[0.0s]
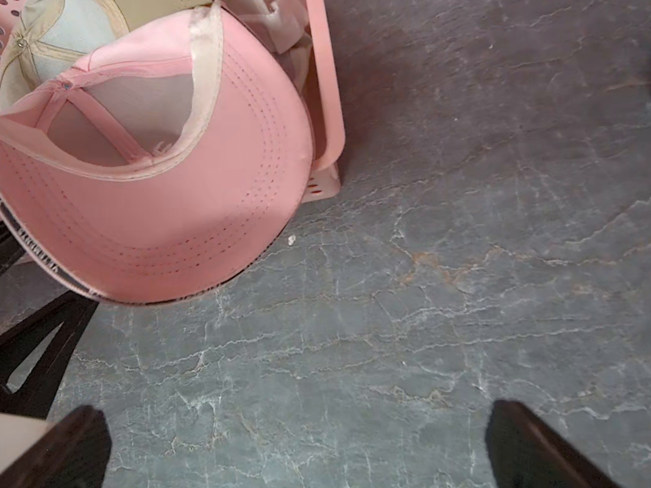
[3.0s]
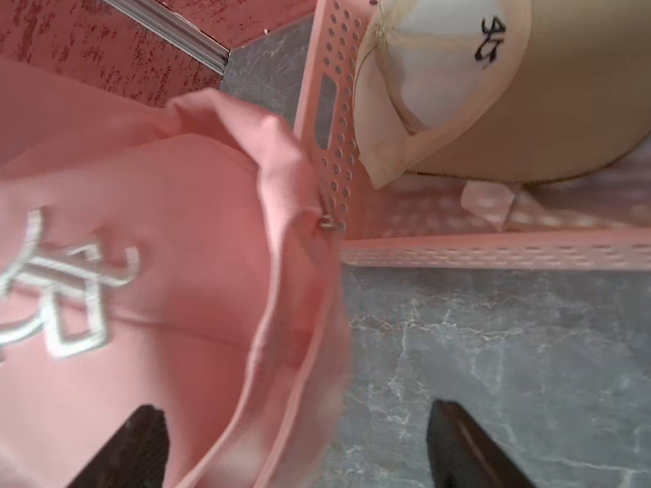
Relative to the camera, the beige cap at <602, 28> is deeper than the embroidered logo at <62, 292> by 0.11 meters.
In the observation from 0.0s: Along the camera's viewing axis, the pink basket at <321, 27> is 0.25 meters out.
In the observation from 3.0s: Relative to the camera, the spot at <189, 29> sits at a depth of 0.68 meters.
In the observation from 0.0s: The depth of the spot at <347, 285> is 0.30 meters.
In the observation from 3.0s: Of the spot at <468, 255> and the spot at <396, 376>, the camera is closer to the spot at <468, 255>.
